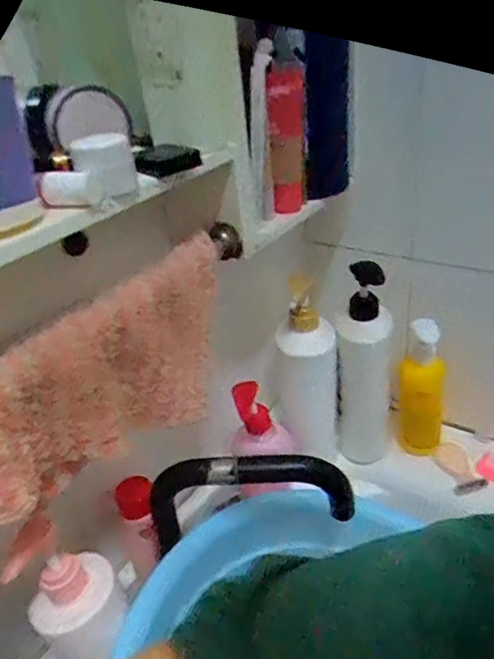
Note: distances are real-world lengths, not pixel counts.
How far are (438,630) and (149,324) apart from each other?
0.255 meters

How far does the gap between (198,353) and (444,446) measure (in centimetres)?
42.8

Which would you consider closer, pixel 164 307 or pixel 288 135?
pixel 164 307

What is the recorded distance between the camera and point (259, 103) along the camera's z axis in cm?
43.2

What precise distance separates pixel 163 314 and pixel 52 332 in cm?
9.0

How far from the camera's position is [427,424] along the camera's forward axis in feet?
2.223

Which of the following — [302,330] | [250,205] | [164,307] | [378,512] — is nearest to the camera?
[164,307]

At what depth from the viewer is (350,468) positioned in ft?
2.308

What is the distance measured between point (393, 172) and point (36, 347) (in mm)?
446

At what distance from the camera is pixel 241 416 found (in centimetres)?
58.6

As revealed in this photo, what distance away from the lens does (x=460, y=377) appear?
0.683 meters

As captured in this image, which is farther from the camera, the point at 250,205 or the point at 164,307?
the point at 250,205

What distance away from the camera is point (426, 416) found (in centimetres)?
66.7

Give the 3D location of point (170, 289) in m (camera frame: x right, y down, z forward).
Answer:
(-0.057, -0.030, 0.384)

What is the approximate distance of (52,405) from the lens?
1.056ft

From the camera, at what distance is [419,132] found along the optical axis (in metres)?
0.431

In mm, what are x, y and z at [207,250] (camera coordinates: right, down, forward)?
(-32, -64, 415)

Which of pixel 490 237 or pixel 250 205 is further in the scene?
pixel 490 237

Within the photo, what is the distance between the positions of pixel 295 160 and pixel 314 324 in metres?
0.201

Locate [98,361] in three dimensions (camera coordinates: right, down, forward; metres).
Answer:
(-0.098, 0.021, 0.339)

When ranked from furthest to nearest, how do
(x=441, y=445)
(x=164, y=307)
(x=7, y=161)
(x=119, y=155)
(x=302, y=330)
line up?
(x=441, y=445) > (x=302, y=330) > (x=164, y=307) > (x=119, y=155) > (x=7, y=161)

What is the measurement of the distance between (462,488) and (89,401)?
51.3cm

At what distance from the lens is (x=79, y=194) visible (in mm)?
303
